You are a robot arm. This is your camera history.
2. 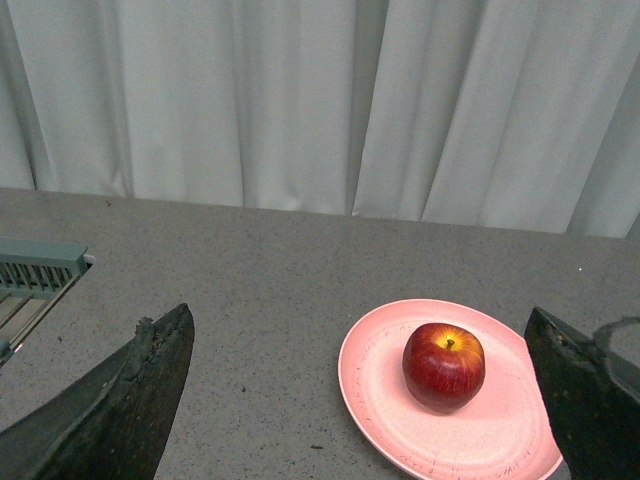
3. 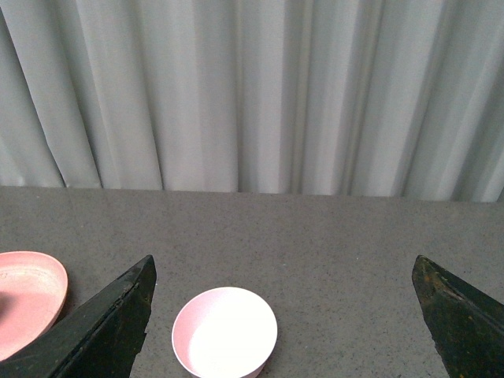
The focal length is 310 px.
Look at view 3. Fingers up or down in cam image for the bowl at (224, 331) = Down
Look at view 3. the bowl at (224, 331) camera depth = 41.1 cm
